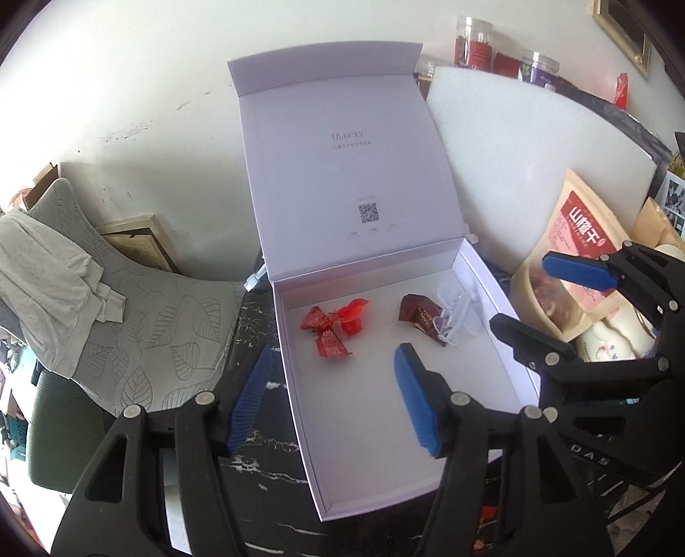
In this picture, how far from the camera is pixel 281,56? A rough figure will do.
20 cm
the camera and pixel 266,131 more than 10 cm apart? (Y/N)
Y
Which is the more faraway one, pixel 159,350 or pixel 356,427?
Pixel 159,350
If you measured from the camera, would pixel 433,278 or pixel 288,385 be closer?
Pixel 288,385
